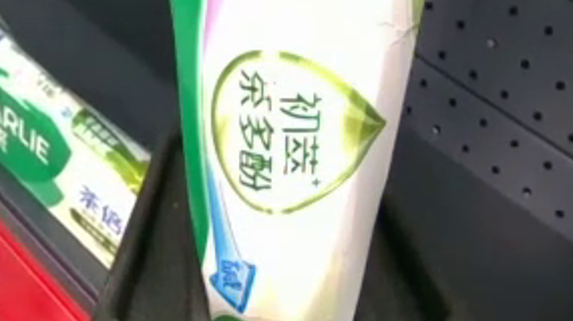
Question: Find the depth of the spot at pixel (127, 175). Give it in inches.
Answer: 11.0 in

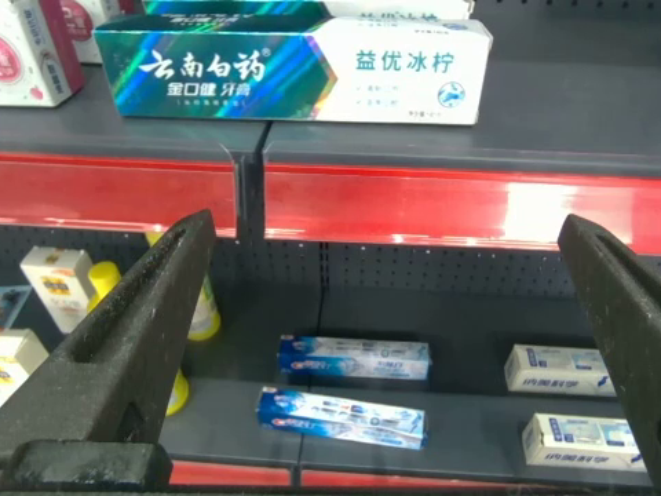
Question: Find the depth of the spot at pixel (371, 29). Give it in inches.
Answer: 9.3 in

